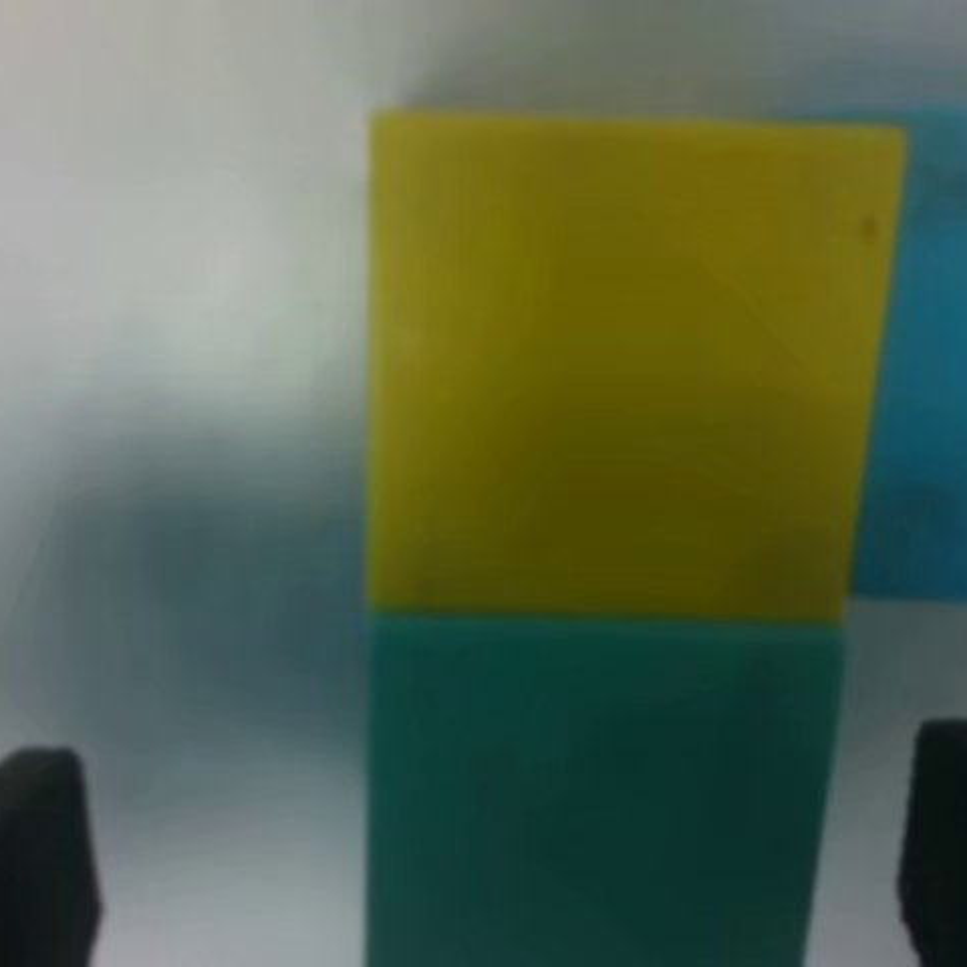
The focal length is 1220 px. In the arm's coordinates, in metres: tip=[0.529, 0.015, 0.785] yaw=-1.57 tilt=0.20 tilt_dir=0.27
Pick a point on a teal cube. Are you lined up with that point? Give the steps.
Teal cube: at (601, 798)
Spot straight below the gripper: (468, 790)
Error right in the image ≈ 0.012 m
Error up in the image ≈ 0.003 m
Image right, in the arm's axes = (cos(yaw), sin(yaw)) = (cos(-1.57), sin(-1.57)) = (0.001, -1.000)
Image up, in the arm's axes = (-sin(yaw), cos(yaw)) = (1.000, 0.001)
Move = error right · image right + error up · image up = 0.012 · (0.001, -1.000) + 0.003 · (1.000, 0.001) = (0.003, -0.012) m
Goal = tip + move = (0.529, 0.015) + (0.003, -0.012) = (0.532, 0.003) m
Length of the move = √(0.003² + (-0.012)²) = 0.012 m
Lined up (within 0.02 m)? 0.012 < 0.02, so yes
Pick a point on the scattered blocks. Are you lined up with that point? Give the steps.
Scattered blocks: at (611, 542)
Spot straight below the gripper: (468, 790)
Error right in the image ≈ 0.012 m
Error up in the image ≈ 0.028 m
Image right, in the arm's axes = (cos(yaw), sin(yaw)) = (cos(-1.57), sin(-1.57)) = (0.001, -1.000)
Image up, in the arm's axes = (-sin(yaw), cos(yaw)) = (1.000, 0.001)
Move = error right · image right + error up · image up = 0.012 · (0.001, -1.000) + 0.028 · (1.000, 0.001) = (0.028, -0.012) m
Goal = tip + move = (0.529, 0.015) + (0.028, -0.012) = (0.557, 0.003) m
Length of the move = √(0.028² + (-0.012)²) = 0.030 m
Lined up (within 0.02 m)? 0.030 ≥ 0.02, so no
